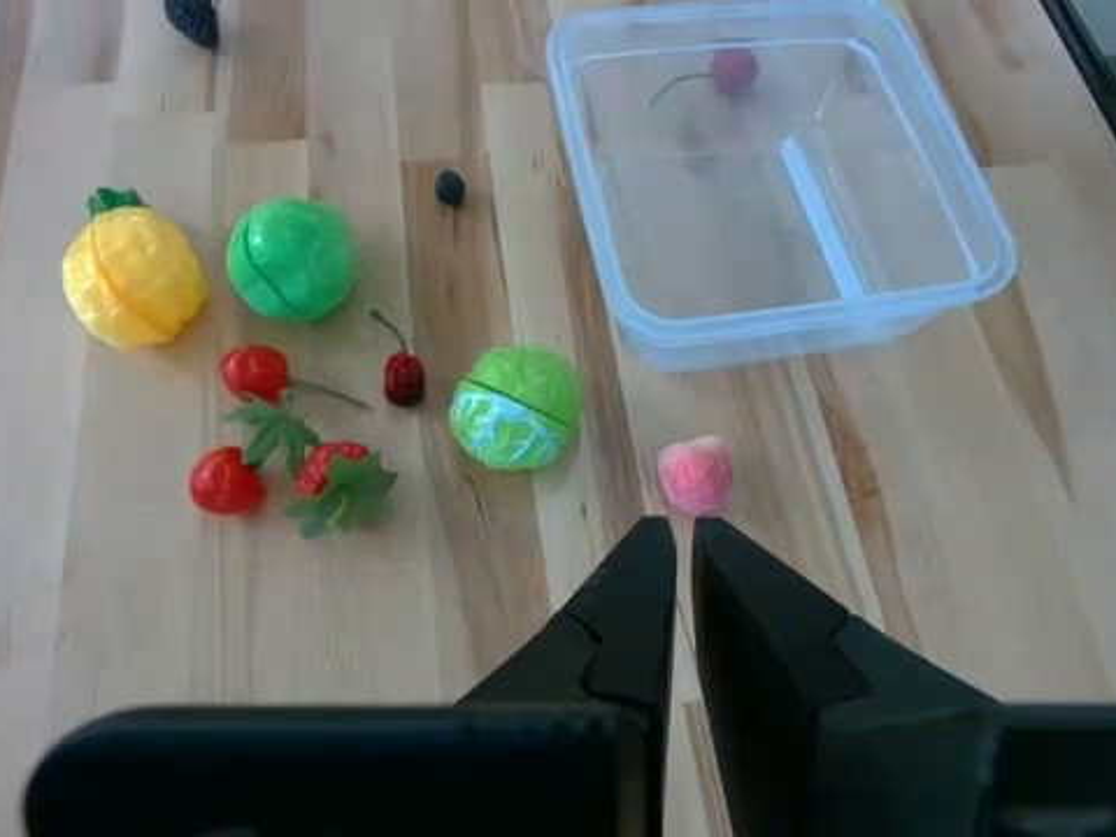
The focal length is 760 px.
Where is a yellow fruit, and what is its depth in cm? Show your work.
Pixel: (133, 268)
Endpoints: (88, 330), (169, 222)
Size in pixels = √((169 − 88)² + (330 − 222)²) = 135 px
Actual size ≈ 5.3 cm
Depth = focal length × actual size / size in pixels = 760 × 5.3 / 135 = 29.8 cm
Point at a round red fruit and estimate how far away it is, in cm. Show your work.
Pixel: (226, 484)
Endpoints: (203, 456), (244, 512)
Size in pixels = √((244 − 203)² + (512 − 456)²) = 69 px
Actual size ≈ 2.6 cm
Depth = focal length × actual size / size in pixels = 760 × 2.6 / 69 = 28.6 cm
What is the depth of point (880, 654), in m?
0.067
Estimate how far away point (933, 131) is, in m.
0.324
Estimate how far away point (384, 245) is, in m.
0.350
